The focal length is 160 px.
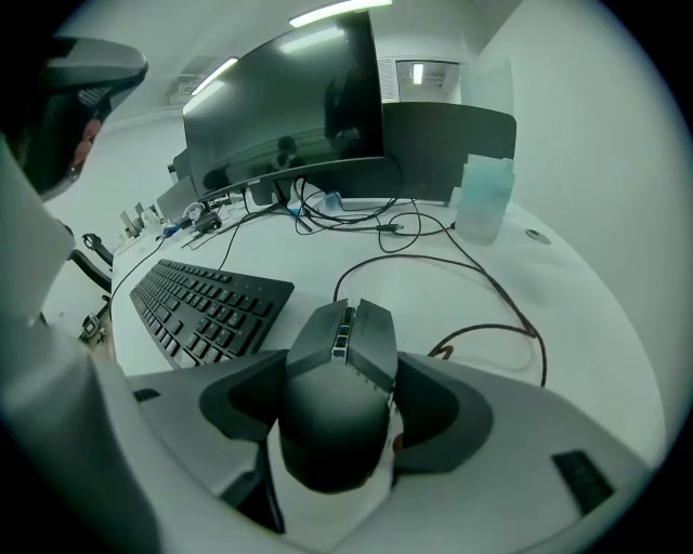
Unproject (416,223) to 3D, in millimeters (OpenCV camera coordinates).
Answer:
(134, -99, 295)

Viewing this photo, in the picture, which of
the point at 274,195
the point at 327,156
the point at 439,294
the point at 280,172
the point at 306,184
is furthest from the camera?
the point at 274,195

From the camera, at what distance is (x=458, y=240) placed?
23.6cm

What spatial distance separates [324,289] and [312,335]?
4.01 inches

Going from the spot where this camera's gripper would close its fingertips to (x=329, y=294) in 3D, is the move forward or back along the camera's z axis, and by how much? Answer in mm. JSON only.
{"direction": "forward", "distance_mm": 73}

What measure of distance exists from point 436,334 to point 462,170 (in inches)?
15.33

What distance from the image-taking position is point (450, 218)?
0.311 m

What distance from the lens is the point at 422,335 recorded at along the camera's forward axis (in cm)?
13.0

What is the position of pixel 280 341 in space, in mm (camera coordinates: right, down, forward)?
(-61, 62, 140)

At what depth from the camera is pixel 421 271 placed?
0.193 m

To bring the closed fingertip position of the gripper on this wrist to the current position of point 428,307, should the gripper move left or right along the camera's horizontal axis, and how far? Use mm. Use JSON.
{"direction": "right", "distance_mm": 88}

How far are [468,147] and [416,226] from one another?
0.241 m

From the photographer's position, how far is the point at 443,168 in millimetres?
311

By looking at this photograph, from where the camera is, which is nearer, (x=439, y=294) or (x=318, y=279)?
(x=439, y=294)

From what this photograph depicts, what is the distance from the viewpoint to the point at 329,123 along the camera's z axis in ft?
0.779

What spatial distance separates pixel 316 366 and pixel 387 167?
436mm

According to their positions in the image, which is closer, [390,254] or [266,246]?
[390,254]

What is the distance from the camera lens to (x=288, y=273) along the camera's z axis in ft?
0.715

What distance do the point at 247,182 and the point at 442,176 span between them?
476 mm

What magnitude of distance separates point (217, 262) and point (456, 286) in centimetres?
39.9

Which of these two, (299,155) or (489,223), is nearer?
(489,223)

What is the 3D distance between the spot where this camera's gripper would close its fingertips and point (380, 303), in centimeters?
7.4

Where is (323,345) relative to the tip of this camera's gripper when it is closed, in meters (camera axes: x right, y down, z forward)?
(-0.005, -0.017, -0.028)

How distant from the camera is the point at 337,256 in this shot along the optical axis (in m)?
0.235

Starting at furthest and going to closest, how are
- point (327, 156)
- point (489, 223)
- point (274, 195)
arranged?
1. point (274, 195)
2. point (327, 156)
3. point (489, 223)

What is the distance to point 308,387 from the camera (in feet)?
0.214

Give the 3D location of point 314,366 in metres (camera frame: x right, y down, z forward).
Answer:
(-0.016, 0.044, 0.072)
